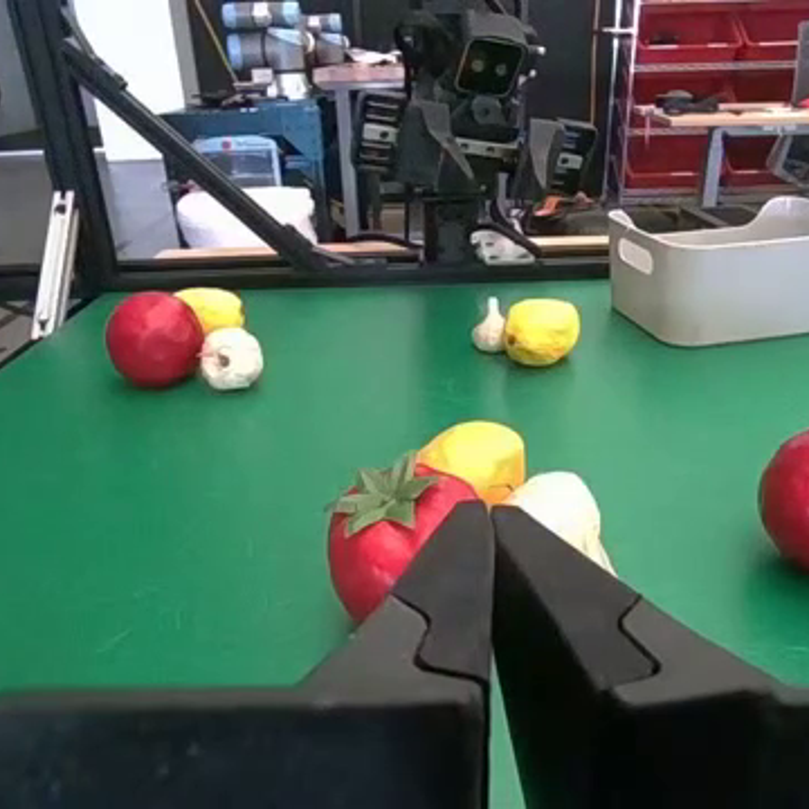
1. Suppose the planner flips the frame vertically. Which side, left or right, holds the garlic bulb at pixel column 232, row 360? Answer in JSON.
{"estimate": "left"}
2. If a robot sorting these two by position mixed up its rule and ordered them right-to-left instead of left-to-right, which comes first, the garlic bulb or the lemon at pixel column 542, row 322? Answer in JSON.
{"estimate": "the lemon"}
